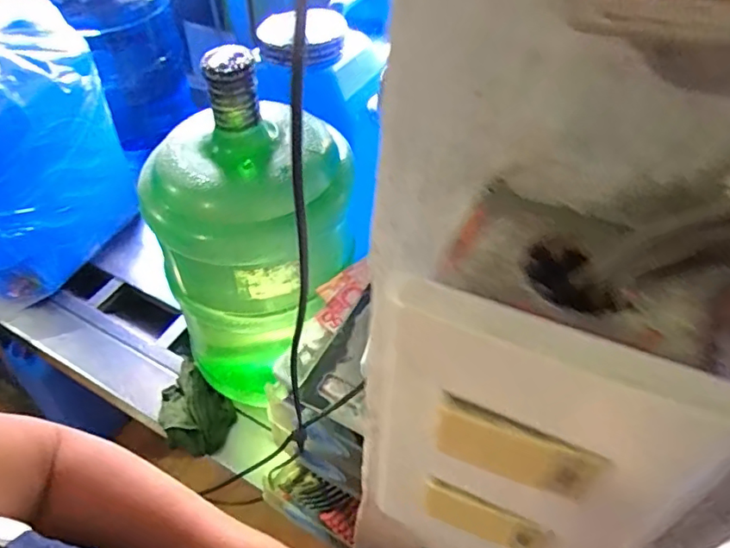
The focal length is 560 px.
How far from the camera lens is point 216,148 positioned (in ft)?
2.025

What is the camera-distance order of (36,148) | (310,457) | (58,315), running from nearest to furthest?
1. (310,457)
2. (36,148)
3. (58,315)

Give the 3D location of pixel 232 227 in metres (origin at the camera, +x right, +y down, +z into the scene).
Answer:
(-0.144, -0.050, 0.589)

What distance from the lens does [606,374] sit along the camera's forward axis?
0.355 feet

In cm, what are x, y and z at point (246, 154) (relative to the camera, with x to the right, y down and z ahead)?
(-13.5, -13.4, 61.8)

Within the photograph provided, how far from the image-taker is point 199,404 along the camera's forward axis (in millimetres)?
810

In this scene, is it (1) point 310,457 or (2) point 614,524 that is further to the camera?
(1) point 310,457

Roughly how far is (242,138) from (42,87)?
424 mm

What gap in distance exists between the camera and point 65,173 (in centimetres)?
88.2

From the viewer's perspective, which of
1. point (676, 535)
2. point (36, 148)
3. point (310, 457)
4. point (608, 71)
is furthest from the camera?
point (36, 148)

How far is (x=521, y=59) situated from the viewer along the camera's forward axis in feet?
0.426

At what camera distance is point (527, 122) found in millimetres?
139

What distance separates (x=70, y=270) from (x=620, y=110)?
105.4 centimetres

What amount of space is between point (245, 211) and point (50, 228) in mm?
497

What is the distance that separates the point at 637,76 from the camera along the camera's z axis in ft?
0.402

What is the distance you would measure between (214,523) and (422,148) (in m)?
0.285

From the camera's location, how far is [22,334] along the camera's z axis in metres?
0.919

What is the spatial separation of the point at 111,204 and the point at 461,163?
3.249ft

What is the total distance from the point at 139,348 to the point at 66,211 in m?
0.267

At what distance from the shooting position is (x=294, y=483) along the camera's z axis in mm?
761

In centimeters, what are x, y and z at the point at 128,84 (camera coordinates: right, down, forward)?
(-49.1, -39.3, 111.4)

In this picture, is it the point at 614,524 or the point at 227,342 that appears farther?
the point at 227,342

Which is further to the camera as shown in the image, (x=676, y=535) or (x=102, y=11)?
(x=102, y=11)
